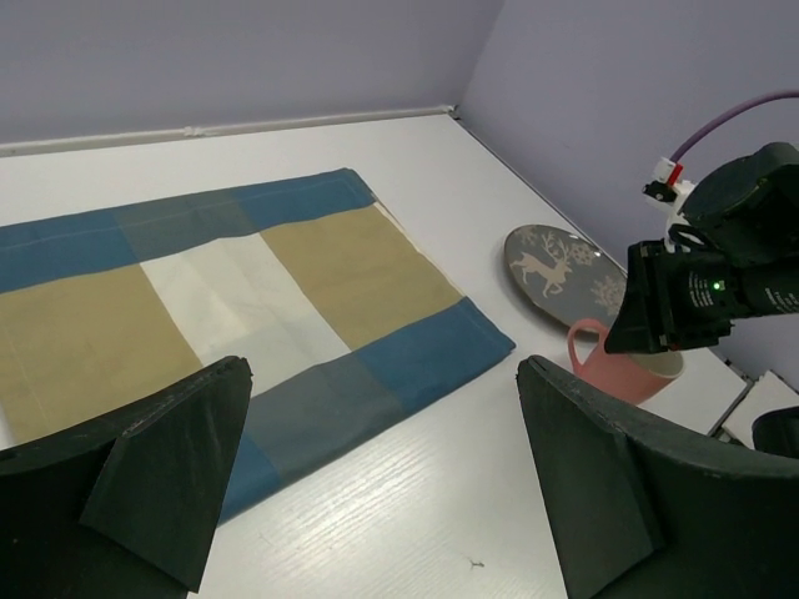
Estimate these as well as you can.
[request] sideways offset the pink mug vs gripper
Reply in plain English.
[reply] Roughly 24.6cm right for the pink mug.
[request] Teleop check — nudging the hand 10cm forward, would it still be short of the pink mug?
[reply] yes
